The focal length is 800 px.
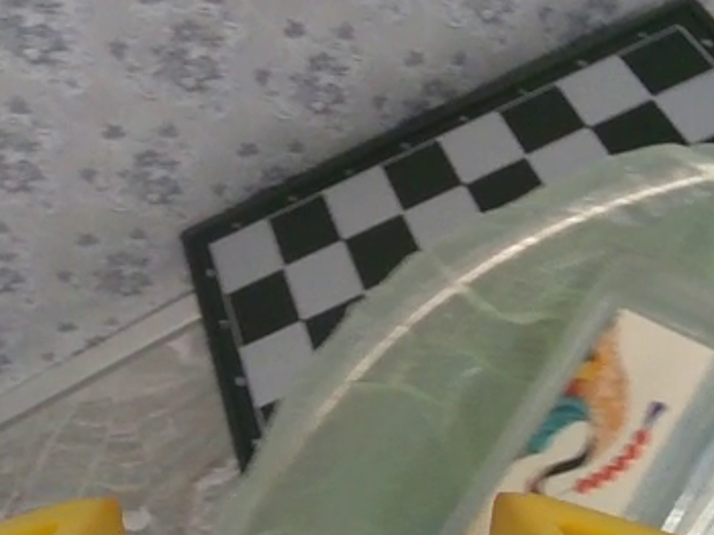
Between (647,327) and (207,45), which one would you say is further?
(207,45)

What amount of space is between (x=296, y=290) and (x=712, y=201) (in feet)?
1.06

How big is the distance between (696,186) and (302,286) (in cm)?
32.4

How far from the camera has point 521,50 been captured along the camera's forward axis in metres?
0.52

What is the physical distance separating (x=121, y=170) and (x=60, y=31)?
101 millimetres

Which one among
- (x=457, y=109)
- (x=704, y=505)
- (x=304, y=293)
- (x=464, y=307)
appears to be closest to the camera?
(x=704, y=505)

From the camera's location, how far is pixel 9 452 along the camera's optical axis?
1.744 ft

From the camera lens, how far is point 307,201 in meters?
0.51

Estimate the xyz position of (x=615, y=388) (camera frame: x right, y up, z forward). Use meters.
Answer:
(0.053, -0.025, 0.172)

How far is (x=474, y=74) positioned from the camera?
519 mm

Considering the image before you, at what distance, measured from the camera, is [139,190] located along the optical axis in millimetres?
478

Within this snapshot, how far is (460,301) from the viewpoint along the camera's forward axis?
0.18 meters

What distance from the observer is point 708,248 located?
18.5 cm

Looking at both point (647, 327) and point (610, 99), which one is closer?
point (647, 327)

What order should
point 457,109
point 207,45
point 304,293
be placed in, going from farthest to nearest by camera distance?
point 457,109 → point 304,293 → point 207,45

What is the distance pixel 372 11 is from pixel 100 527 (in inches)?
15.91

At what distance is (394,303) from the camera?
178 mm

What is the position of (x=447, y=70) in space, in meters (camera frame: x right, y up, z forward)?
(0.057, 0.124, 0.508)

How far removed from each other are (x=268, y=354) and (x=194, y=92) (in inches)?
6.08

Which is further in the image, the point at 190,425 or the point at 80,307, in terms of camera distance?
the point at 80,307

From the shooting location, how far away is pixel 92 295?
0.53 m

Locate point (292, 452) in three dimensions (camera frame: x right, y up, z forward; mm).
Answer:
(-14, -39, 171)

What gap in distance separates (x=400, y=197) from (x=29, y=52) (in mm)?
227
